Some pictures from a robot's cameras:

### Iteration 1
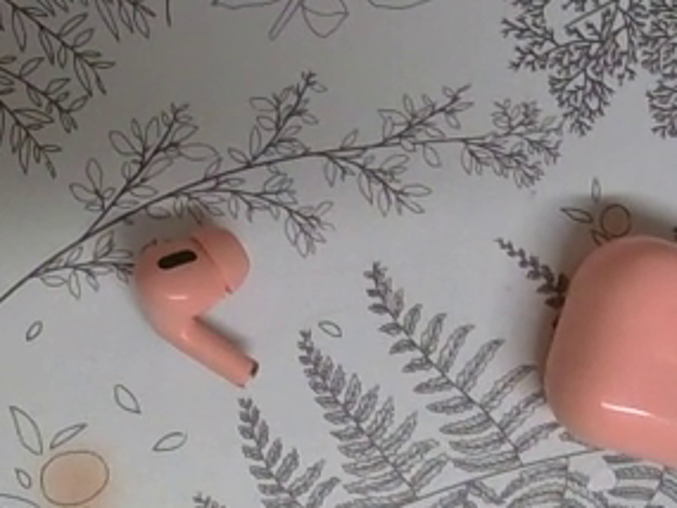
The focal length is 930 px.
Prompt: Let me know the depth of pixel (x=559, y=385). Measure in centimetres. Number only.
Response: 19.3


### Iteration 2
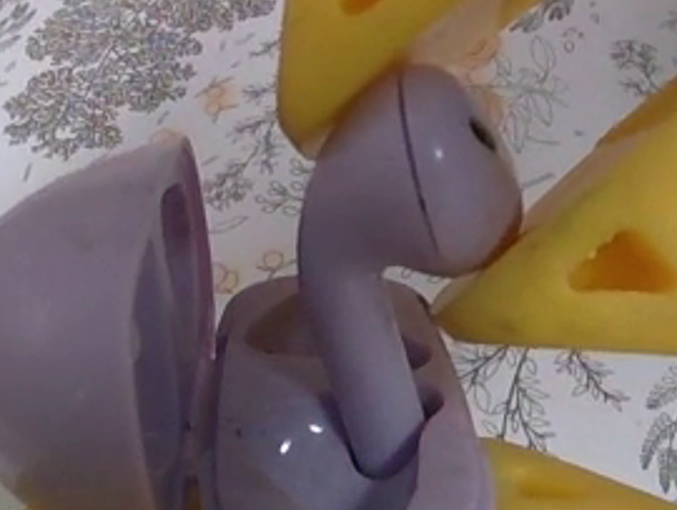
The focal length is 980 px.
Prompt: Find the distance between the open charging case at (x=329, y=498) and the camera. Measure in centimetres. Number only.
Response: 7.1

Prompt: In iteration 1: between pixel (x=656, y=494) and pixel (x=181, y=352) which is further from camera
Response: pixel (x=656, y=494)

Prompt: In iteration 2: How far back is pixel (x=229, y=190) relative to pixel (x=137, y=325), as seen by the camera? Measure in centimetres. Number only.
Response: 28.8


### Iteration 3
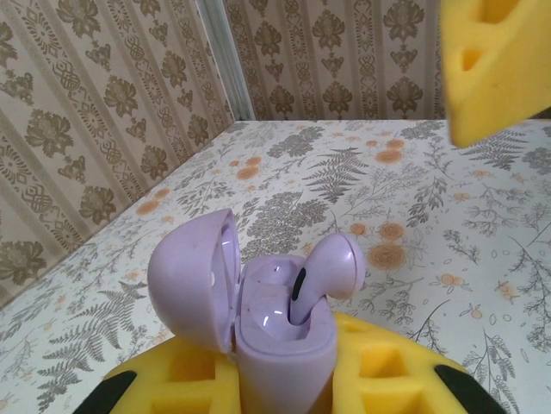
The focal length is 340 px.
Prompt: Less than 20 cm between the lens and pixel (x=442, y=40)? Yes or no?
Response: yes

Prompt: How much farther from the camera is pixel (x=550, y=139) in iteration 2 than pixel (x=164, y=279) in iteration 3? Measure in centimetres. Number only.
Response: 28.8

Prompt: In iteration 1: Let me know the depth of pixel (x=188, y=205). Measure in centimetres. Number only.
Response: 17.6


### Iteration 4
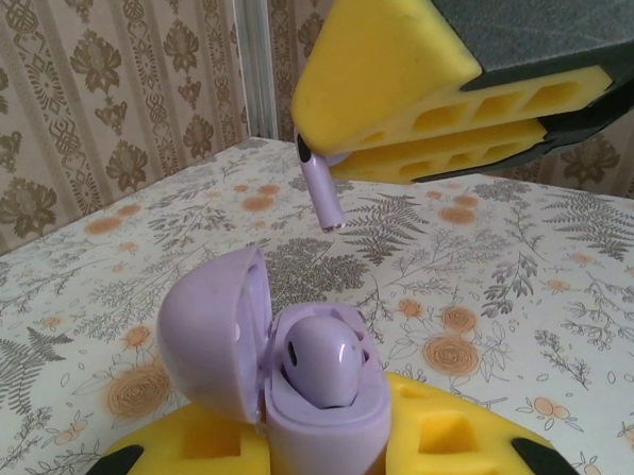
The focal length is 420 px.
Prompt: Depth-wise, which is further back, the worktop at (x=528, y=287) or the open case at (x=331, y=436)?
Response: worktop

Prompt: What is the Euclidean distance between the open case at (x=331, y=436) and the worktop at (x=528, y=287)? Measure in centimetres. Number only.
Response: 35.3

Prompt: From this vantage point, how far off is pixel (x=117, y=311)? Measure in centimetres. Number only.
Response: 35.1


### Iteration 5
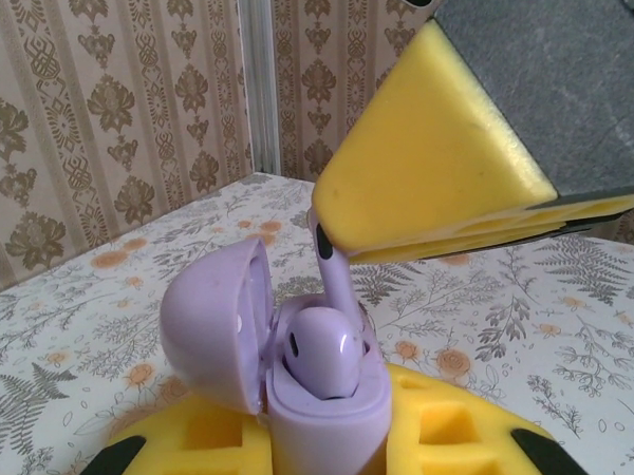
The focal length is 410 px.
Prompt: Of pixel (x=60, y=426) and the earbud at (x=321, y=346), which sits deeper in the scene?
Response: pixel (x=60, y=426)


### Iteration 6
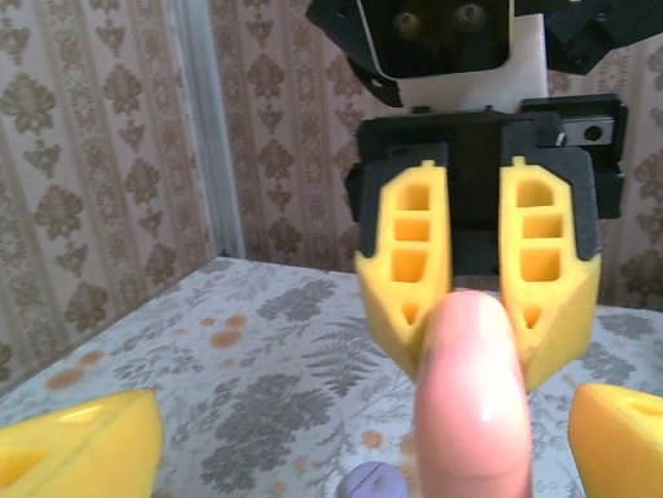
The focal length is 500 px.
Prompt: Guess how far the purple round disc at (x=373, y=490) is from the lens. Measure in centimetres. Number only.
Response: 38.2

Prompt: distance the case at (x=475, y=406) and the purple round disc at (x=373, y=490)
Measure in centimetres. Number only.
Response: 33.5

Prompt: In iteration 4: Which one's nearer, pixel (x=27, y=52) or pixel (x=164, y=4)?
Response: pixel (x=27, y=52)

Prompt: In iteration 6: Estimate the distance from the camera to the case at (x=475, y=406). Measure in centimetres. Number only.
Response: 8.6

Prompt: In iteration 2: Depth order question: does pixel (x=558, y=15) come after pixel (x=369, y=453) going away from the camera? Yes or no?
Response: yes

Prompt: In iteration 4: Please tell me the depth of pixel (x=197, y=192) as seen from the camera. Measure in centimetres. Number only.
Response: 55.4

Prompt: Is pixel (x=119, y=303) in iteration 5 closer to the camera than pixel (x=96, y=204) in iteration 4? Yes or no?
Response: yes

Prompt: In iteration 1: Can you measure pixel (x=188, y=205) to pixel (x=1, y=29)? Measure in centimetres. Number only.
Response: 4.7

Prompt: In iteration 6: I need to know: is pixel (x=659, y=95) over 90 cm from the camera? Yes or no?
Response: no

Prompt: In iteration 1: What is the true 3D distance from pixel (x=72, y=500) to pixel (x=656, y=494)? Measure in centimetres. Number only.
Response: 13.2

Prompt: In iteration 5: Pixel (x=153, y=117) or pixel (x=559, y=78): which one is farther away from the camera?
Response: pixel (x=153, y=117)

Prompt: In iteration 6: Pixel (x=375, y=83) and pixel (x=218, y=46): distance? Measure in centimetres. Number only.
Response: 64.4

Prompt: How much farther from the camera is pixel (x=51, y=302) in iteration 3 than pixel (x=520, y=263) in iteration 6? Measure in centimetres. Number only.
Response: 30.3

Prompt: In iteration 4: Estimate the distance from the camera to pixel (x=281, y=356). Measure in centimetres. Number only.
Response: 7.2

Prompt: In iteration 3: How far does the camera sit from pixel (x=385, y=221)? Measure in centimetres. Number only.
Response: 41.3

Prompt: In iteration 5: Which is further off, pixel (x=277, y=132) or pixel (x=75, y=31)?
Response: pixel (x=277, y=132)

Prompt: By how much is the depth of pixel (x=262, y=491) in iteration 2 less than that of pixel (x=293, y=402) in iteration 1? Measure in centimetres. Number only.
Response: 12.0

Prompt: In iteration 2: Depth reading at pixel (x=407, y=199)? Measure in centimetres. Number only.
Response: 6.5

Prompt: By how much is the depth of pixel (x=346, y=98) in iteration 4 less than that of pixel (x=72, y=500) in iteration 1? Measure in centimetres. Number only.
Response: 9.0

